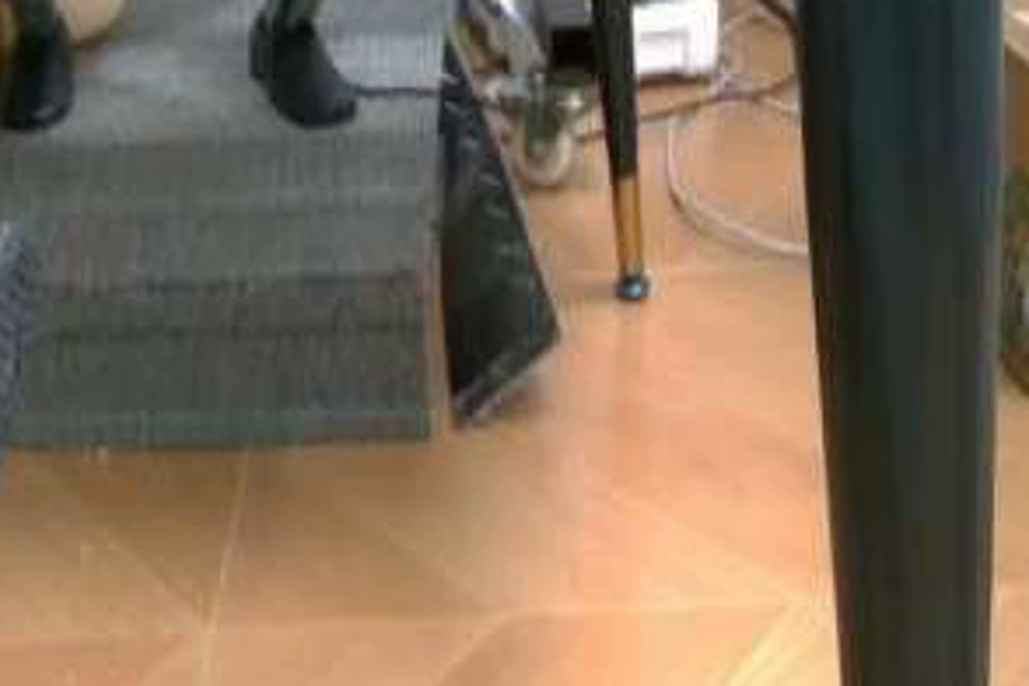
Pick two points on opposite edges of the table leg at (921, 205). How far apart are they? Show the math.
True span ≈ 4.4 cm
Opposite edges: (809, 206), (998, 205)
Span in the image = √((998 − 809)² + (206 − 205)²) = 189 px
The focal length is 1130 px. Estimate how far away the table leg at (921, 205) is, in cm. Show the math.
Distance = focal length × true span ÷ span in the image = 1130 × 4.4 ÷ 189 = 26.3 cm
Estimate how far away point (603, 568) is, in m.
0.78
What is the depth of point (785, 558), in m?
0.78
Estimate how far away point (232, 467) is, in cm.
90.2
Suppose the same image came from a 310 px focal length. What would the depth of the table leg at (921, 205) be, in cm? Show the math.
Distance = focal length × true span ÷ span in the image = 310 × 4.4 ÷ 189 = 7.2 cm
